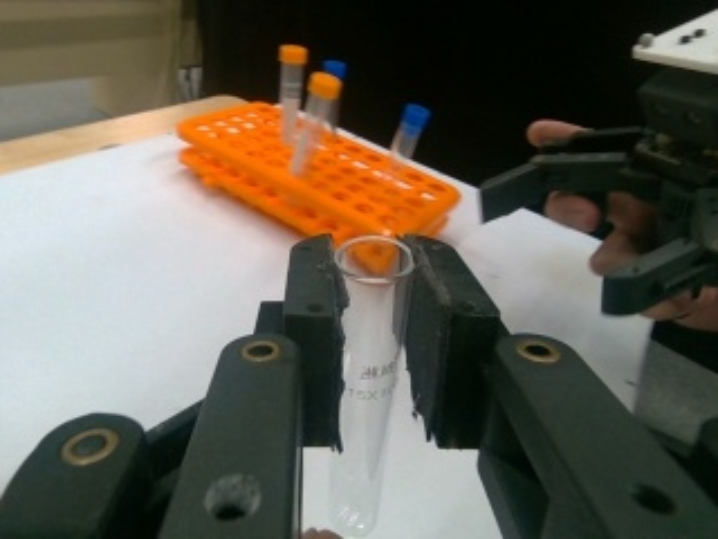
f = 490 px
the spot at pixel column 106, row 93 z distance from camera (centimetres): 175.7
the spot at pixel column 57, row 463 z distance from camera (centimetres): 5.3
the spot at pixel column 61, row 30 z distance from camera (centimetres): 140.6
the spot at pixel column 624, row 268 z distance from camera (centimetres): 21.1
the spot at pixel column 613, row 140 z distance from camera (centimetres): 29.5
